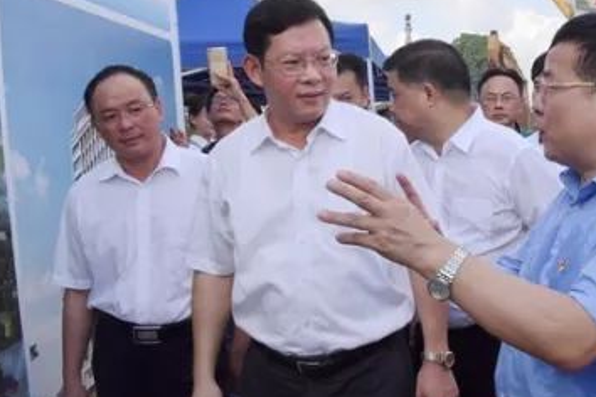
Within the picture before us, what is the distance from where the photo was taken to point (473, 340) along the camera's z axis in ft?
9.48

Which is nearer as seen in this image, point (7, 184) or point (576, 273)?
point (576, 273)

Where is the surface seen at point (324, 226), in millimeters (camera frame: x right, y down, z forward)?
(67, 69, 2213)

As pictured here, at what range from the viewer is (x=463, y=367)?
291 centimetres

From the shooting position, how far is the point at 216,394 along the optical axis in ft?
7.84

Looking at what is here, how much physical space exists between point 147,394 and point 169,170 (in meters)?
0.71

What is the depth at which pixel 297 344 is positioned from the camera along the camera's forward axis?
219cm

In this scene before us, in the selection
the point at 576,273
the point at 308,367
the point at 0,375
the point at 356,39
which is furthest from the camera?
the point at 356,39

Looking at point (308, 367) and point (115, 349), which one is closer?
point (308, 367)

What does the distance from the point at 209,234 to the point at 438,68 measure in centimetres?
111

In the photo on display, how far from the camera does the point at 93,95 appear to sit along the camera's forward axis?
9.28 feet

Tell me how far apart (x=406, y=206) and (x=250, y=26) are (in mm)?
1052

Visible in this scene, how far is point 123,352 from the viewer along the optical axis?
277 cm

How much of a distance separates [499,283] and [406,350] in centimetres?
97

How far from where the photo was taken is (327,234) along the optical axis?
7.23 feet

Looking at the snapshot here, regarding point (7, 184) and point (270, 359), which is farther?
point (7, 184)

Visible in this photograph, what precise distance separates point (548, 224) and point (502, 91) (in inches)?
124

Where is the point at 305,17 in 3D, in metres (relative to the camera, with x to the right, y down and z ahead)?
(0.02, -0.47, 2.26)

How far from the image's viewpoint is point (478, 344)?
2.89 meters

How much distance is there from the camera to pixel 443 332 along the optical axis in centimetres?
228

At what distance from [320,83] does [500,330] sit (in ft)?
3.54

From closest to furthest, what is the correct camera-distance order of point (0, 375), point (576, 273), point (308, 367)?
point (576, 273) → point (308, 367) → point (0, 375)

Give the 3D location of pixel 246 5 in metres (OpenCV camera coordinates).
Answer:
(-0.43, -1.65, 7.57)
